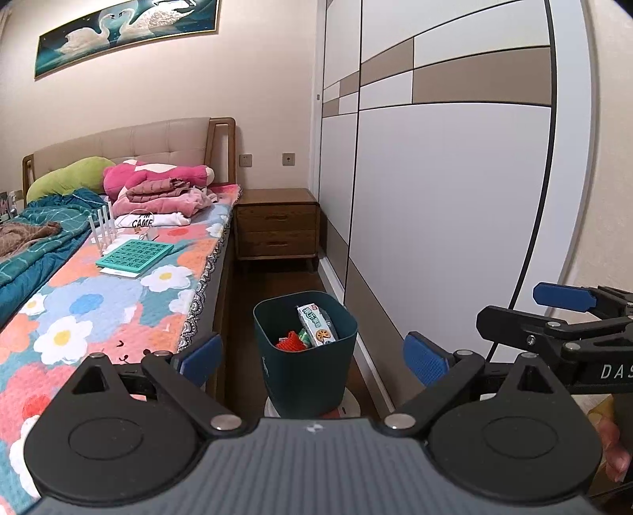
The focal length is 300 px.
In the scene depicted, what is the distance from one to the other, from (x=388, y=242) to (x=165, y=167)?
129.0 cm

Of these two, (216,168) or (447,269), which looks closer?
(447,269)

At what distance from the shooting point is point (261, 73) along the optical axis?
161.0cm

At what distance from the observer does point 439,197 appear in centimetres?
59.0

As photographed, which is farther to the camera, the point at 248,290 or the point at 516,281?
the point at 248,290

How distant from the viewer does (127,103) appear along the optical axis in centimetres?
148.0

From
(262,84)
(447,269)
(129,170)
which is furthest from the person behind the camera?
(262,84)

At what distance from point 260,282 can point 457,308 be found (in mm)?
1316

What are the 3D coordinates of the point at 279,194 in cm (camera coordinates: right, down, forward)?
(-21.1, -42.6, 178.9)

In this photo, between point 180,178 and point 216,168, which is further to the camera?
point 216,168

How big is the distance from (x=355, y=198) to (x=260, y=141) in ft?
3.304

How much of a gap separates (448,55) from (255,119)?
1537 millimetres

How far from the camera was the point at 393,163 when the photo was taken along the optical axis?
79.4 centimetres

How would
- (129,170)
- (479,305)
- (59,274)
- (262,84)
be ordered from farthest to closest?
(262,84) > (129,170) > (59,274) > (479,305)

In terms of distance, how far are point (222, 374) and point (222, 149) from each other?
1.428 metres

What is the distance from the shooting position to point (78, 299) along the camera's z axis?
2.061 feet

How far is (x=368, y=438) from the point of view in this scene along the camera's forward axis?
5.4 centimetres

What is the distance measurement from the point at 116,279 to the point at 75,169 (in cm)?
121.6

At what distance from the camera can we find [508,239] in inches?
15.57

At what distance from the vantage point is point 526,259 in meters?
0.358

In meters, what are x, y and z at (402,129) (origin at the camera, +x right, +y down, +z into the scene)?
(0.236, -0.356, 0.706)

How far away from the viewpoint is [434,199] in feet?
2.005

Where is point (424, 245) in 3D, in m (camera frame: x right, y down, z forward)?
(0.261, -0.045, 0.670)
